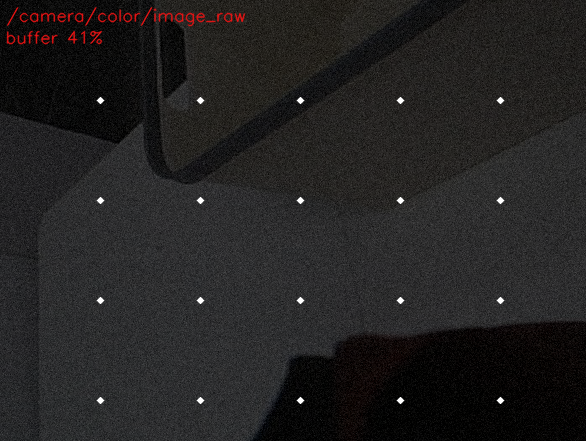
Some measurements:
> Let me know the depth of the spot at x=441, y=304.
From where the picture was taken, the spot at x=441, y=304 is about 64.5 centimeters away.
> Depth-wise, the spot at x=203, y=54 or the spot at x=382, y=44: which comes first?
Looking at the spot at x=203, y=54 and the spot at x=382, y=44, what sits nearer the lens is the spot at x=382, y=44.
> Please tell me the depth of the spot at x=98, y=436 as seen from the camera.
The distance from the camera to the spot at x=98, y=436 comes out to 100.5 centimeters.
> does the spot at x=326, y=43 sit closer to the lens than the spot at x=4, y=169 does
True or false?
True
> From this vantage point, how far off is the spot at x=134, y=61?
By my estimate, the spot at x=134, y=61 is 259.1 centimeters from the camera.
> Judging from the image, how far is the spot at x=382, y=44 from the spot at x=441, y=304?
Measured in 3D, the distance from the spot at x=382, y=44 to the spot at x=441, y=304 is 25.3 centimeters.
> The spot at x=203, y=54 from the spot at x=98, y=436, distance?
From the spot at x=203, y=54 to the spot at x=98, y=436 it is 52.7 centimeters.
